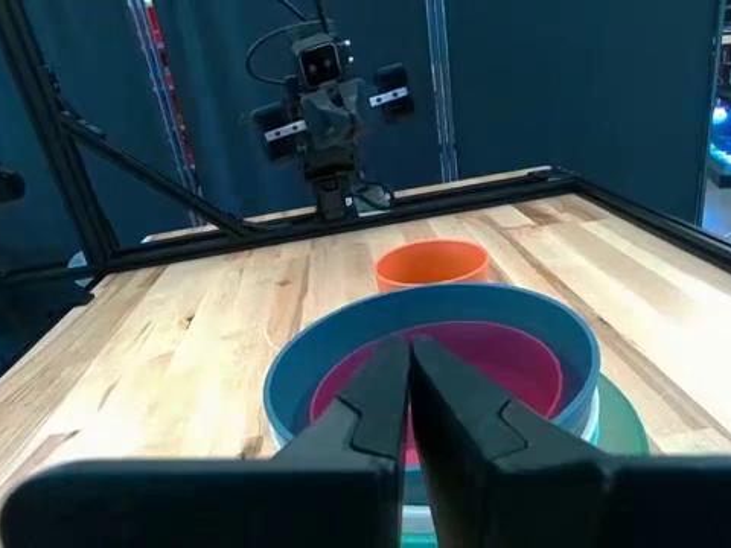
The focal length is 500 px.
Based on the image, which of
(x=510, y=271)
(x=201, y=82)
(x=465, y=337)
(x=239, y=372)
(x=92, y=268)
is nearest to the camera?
(x=465, y=337)

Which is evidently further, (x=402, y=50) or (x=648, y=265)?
(x=402, y=50)

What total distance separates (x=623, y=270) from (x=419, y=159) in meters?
1.064

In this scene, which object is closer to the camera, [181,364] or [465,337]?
[465,337]

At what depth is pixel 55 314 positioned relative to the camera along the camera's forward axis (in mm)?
639

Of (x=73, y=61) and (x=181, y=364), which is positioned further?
(x=73, y=61)

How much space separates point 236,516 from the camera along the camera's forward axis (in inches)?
1.35

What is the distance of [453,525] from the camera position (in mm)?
74

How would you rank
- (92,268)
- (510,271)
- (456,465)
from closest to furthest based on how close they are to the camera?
(456,465)
(510,271)
(92,268)

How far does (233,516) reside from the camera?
0.034 metres

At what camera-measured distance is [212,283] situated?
650 mm

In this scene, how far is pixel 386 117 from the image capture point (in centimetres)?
57.9

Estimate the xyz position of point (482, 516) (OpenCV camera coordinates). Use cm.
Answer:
(1.5, 3.1, 6.2)

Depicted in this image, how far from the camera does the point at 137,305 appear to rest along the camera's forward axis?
0.622 meters

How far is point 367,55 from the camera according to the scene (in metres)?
1.397

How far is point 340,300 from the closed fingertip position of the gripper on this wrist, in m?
0.436

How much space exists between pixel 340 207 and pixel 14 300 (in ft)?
1.671

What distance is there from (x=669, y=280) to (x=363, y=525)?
20.40 inches

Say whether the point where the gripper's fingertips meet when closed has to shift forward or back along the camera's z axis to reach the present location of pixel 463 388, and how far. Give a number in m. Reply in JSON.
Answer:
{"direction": "back", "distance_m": 0.032}

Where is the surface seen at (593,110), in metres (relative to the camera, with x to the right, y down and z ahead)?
(0.671, -0.483, 1.453)

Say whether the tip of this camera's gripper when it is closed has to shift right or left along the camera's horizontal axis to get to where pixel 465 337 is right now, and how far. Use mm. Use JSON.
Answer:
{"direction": "right", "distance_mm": 36}

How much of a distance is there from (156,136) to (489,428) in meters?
1.513

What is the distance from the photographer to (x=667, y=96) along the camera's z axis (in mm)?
1444

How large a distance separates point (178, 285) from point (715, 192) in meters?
2.895

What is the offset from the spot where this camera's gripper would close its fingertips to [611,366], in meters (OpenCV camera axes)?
(0.172, 0.049, 0.256)

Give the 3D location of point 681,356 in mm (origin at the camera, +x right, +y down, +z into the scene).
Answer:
(232, 61, 361)

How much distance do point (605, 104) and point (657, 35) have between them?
0.220 metres
